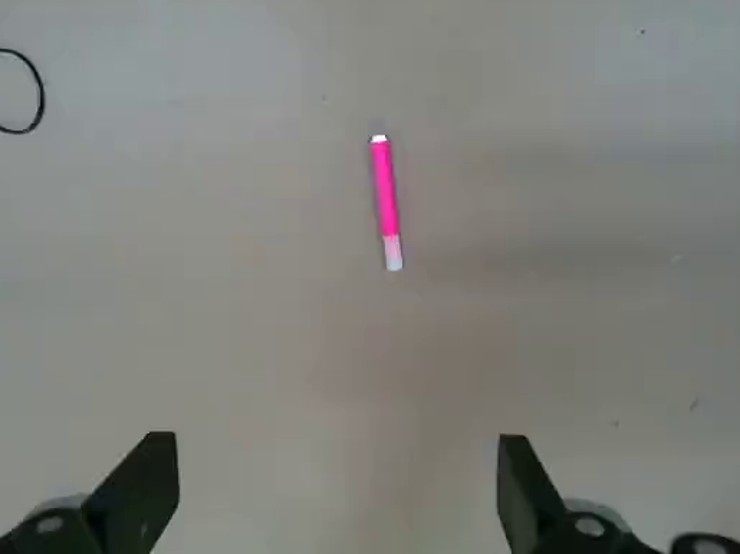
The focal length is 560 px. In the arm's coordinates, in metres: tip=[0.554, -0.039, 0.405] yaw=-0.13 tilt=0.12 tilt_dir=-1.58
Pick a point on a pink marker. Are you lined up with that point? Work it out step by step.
Pink marker: pixel (385, 184)
Going straight down, the gripper lands at: (363, 215)
Offset right in the image ≈ 0.022 m
Offset up in the image ≈ 0.031 m
Image right, in the arm's axes = (cos(yaw), sin(yaw)) = (cos(-0.13), sin(-0.13)) = (0.992, -0.130)
Image up, in the arm's axes = (-sin(yaw), cos(yaw)) = (0.130, 0.992)
Move = offset right × image right + offset up × image up = 0.022 × (0.992, -0.130) + 0.031 × (0.130, 0.992) = (0.026, 0.028) m
Target = tip + move = (0.554, -0.039) + (0.026, 0.028) = (0.580, -0.011) m
Distance to move = √(0.026² + 0.028²) = 0.038 m
Lined up (within 0.02 m)? 0.038 ≥ 0.02, so no
